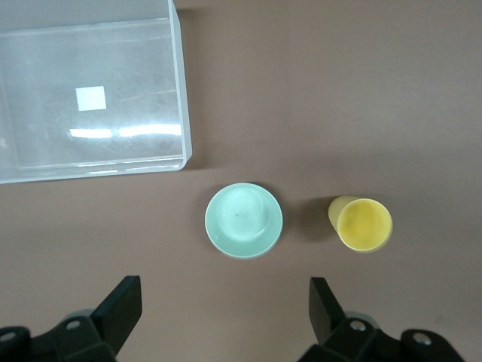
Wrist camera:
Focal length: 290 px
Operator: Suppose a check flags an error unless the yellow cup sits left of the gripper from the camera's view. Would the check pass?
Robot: No.
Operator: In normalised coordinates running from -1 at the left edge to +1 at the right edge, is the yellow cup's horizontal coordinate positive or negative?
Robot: Positive.
